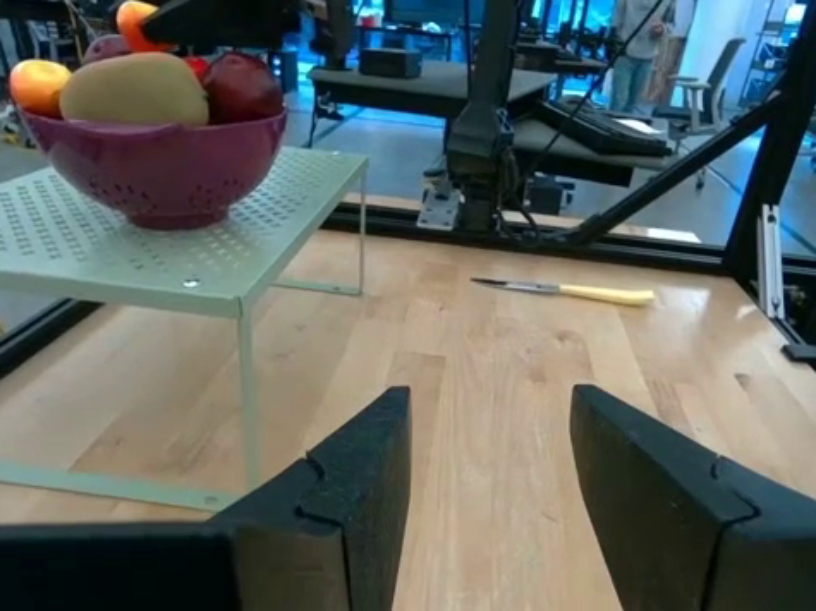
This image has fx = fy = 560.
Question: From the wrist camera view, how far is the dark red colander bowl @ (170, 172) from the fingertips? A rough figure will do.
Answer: Roughly 26 centimetres

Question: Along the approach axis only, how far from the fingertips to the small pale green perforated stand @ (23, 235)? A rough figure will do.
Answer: Roughly 22 centimetres

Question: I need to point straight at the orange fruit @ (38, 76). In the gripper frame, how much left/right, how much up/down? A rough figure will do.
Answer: Left: 22 centimetres, up: 7 centimetres

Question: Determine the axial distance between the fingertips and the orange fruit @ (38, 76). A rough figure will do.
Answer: Roughly 21 centimetres

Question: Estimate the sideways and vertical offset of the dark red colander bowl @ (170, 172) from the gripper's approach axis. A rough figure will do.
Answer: Left: 15 centimetres, up: 2 centimetres

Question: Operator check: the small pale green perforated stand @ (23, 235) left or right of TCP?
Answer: Left

